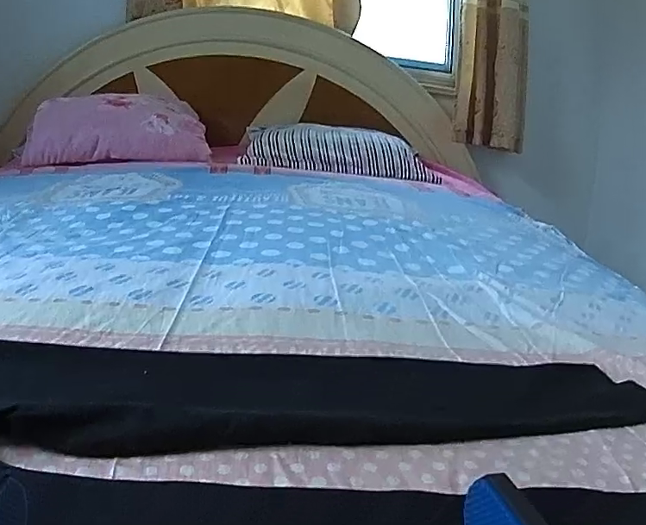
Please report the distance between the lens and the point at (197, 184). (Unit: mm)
It's 1257 millimeters away.
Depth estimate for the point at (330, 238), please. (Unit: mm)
I'd estimate 902 millimeters.
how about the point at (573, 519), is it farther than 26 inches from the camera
No.
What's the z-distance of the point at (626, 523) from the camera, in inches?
10.8 inches or so.
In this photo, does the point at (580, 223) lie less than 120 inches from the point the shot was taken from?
Yes.
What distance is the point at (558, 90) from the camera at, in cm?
Depth: 197.5 centimeters.
